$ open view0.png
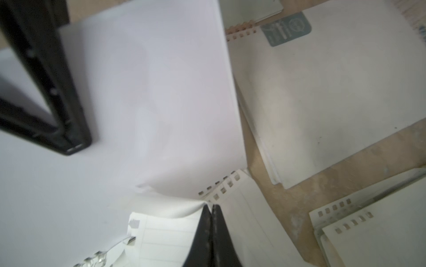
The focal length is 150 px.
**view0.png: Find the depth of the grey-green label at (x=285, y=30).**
Around 0.20 m.

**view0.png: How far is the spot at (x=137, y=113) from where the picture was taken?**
Approximately 0.09 m.

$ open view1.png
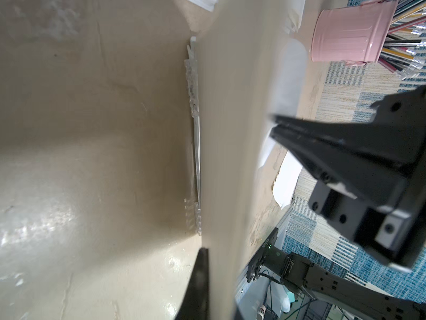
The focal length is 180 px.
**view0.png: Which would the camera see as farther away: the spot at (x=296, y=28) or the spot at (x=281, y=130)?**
That's the spot at (x=296, y=28).

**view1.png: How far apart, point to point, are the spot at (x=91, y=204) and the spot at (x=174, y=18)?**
About 0.13 m.

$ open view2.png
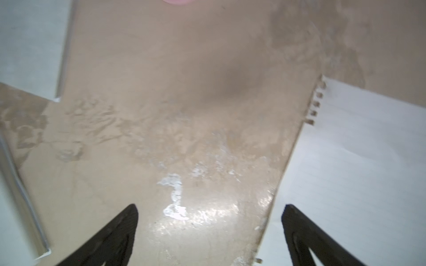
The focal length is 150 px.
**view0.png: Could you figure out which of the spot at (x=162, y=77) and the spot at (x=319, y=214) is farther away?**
The spot at (x=319, y=214) is the more distant one.

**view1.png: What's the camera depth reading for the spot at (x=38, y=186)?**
That's 0.10 m.

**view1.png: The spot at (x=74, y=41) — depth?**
0.09 m, roughly.

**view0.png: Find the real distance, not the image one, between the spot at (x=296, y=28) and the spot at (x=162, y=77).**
I get 0.22 m.

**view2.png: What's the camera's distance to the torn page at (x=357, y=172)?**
Depth: 0.17 m.

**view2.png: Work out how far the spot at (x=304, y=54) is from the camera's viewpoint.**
The spot at (x=304, y=54) sits about 0.16 m away.

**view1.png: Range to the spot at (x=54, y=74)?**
Roughly 0.09 m from the viewpoint.

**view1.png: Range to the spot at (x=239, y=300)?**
Estimated at 0.51 m.

